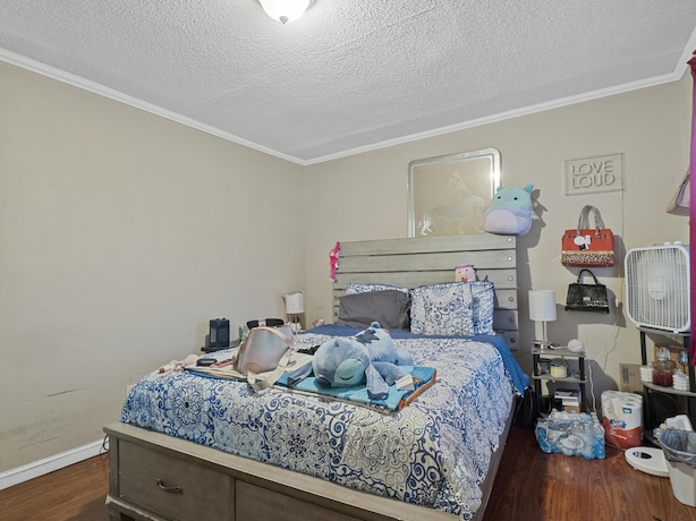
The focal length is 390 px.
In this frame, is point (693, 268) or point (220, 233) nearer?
point (693, 268)

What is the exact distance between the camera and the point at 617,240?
2.94 metres

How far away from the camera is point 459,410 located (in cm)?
152

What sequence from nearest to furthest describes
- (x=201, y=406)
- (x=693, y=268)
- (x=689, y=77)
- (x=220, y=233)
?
1. (x=201, y=406)
2. (x=693, y=268)
3. (x=689, y=77)
4. (x=220, y=233)

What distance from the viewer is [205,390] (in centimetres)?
176

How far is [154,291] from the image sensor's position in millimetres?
3090

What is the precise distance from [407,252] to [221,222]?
5.79 feet

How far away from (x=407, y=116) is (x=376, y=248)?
1.27 meters

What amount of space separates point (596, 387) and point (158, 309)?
3478 millimetres

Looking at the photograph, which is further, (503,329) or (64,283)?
(503,329)

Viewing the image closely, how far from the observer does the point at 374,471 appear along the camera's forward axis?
131cm

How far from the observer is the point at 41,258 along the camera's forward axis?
2496 millimetres

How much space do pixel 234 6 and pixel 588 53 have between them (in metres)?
2.16

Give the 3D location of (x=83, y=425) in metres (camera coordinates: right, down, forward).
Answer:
(-1.79, 1.12, 2.66)

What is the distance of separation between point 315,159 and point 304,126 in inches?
37.6

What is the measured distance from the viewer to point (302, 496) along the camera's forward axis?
136 centimetres

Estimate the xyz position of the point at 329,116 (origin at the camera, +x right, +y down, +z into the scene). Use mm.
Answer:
(-161, -1254, 3384)

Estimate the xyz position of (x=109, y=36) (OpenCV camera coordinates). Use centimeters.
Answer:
(-136, -127, 223)

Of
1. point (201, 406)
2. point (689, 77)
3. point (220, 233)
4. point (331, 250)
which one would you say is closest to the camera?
point (201, 406)

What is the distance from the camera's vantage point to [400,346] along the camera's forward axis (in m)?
2.56

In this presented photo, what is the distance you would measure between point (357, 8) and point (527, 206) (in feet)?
6.41

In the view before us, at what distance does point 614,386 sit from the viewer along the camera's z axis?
9.63ft
